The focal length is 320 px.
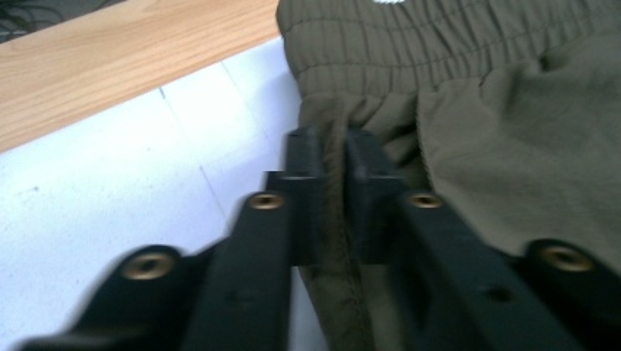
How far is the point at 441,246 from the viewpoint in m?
0.062

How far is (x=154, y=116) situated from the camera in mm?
146

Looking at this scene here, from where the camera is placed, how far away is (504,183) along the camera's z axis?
0.124 meters

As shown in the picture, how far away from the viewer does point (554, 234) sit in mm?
114

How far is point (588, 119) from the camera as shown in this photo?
5.45 inches

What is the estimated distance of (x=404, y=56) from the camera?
0.154 metres

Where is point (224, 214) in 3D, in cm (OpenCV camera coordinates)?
(-3.4, 1.5, 12.6)

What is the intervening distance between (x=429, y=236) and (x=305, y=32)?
10.9cm

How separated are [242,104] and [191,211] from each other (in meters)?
0.054

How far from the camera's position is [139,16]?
0.200 metres

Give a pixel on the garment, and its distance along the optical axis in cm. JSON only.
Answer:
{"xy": [513, 146], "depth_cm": 13.6}

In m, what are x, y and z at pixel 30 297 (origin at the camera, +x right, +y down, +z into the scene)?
(-0.102, 0.044, 0.115)

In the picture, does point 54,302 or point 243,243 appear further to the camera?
point 54,302

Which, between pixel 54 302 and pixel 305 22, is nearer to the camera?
pixel 54 302

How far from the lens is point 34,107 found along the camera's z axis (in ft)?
0.566

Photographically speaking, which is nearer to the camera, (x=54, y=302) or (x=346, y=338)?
(x=346, y=338)

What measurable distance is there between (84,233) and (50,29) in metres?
0.155

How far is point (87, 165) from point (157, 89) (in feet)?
0.153
